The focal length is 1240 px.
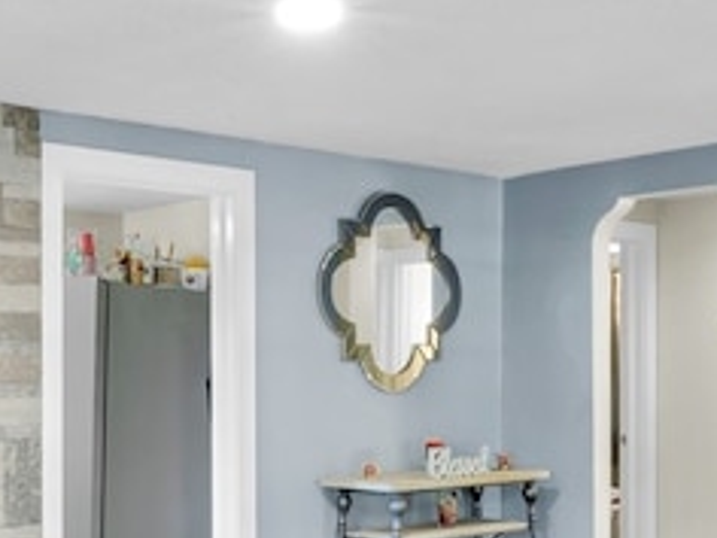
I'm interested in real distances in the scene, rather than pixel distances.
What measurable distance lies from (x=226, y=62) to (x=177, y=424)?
9.86 ft

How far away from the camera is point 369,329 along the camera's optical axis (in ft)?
18.8

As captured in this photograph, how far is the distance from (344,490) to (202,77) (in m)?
2.10

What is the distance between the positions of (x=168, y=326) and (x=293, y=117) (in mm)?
2020

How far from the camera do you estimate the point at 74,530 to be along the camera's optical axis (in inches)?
245

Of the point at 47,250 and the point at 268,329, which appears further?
the point at 268,329

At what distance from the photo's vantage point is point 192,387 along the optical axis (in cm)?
658

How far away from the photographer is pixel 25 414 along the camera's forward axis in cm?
437

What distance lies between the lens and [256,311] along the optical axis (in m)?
5.27

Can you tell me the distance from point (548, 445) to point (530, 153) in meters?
1.44

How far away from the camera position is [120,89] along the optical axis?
4.25 metres

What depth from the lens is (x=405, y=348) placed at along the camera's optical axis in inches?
233

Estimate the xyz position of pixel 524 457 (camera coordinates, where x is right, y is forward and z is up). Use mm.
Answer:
(811, 6226, -942)

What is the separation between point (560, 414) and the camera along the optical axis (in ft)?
20.0

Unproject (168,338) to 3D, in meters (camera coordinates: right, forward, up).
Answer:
(-1.01, 6.48, -0.37)

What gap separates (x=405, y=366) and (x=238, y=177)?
4.24 ft

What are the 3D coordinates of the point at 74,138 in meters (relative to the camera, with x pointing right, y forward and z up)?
(-1.07, 4.60, 0.49)

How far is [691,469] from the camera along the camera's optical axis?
713 centimetres

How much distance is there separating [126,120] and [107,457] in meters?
2.10

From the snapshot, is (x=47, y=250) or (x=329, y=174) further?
(x=329, y=174)
